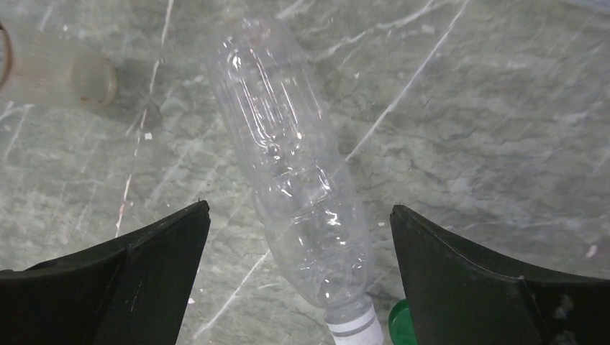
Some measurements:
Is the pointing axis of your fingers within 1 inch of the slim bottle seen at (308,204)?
No.
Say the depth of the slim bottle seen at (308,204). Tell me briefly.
It's 9.2 inches away.
